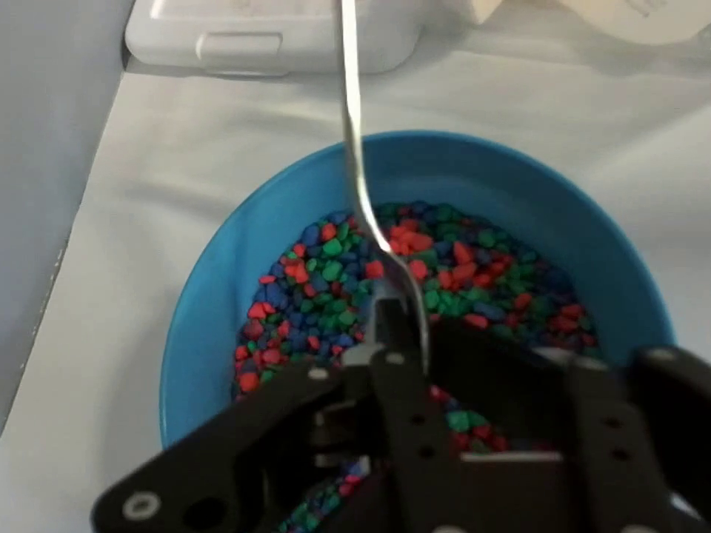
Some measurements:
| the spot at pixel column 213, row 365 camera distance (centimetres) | 21.9 |
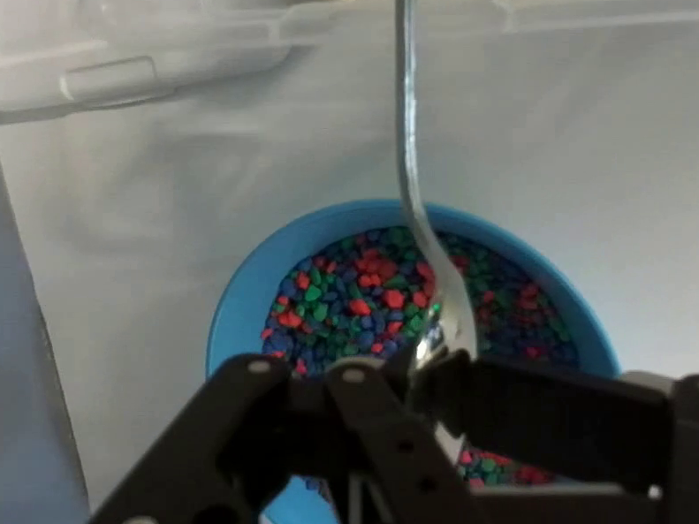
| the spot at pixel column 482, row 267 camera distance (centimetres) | 26.8 |
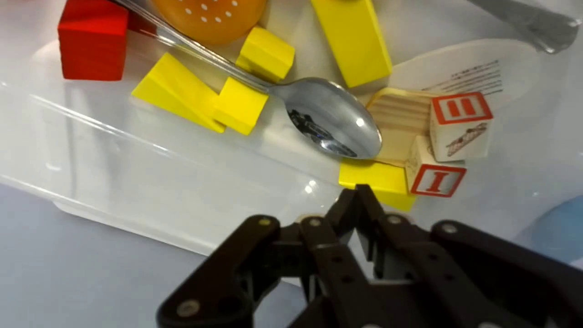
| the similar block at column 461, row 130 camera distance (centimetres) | 20.7 |
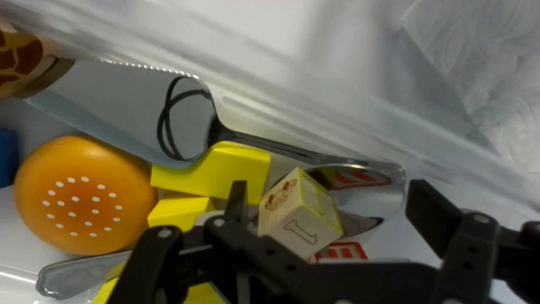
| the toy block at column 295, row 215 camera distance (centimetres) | 15.2 |
